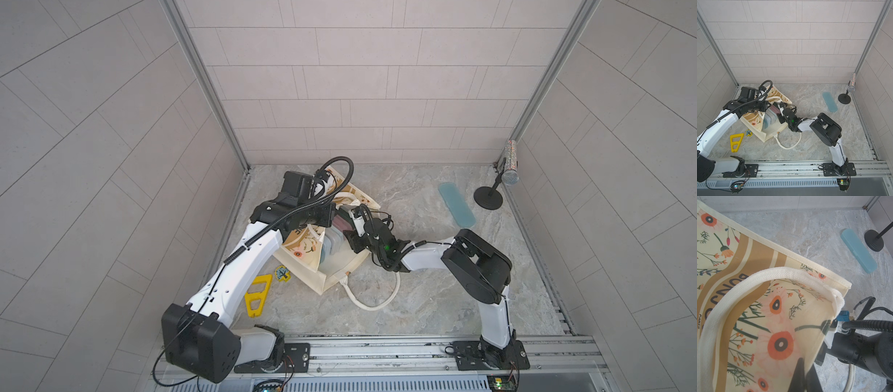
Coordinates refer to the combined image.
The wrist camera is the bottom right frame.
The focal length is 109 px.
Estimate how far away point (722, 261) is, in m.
0.26
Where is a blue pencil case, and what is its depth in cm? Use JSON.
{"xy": [858, 250], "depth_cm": 49.5}
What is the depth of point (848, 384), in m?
0.33
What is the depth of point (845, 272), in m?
0.44
